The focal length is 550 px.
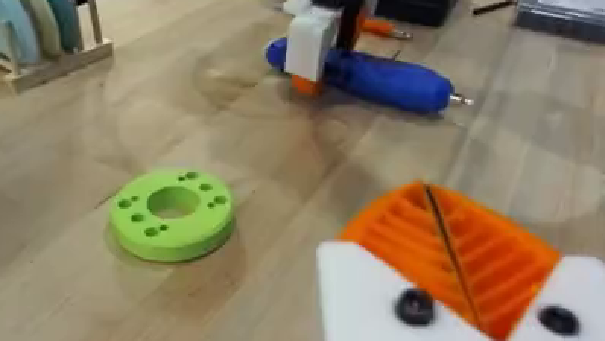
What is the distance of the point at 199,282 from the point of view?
37.2 cm

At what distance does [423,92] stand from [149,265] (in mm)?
316

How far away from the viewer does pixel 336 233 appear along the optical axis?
16.60 inches

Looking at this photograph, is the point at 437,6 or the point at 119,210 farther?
the point at 437,6

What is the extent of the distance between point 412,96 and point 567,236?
0.651 feet

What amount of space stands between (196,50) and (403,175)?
0.316 m

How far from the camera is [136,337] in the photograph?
33.4 centimetres

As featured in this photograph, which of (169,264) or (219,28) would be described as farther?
(219,28)

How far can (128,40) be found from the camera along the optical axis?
0.675 m

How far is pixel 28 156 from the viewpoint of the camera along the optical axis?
1.548 ft

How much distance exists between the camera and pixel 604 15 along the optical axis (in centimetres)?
76.8

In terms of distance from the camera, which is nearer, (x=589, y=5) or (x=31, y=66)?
(x=31, y=66)

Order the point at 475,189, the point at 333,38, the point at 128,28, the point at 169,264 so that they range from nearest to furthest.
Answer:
the point at 169,264 < the point at 475,189 < the point at 333,38 < the point at 128,28

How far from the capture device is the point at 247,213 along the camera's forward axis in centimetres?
43.1

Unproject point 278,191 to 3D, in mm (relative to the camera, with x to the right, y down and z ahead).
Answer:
(-20, 17, 457)

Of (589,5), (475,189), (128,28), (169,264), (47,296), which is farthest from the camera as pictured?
(589,5)

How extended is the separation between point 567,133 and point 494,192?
0.148 meters

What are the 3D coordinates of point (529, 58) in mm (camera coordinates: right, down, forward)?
(291, -143, 713)

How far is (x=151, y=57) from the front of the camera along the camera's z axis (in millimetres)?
644

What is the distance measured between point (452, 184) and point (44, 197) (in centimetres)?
33.6

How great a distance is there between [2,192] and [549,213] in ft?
1.447

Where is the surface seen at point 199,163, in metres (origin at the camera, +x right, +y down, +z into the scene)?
(-0.089, -0.006, 0.481)

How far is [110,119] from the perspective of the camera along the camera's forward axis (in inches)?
20.79
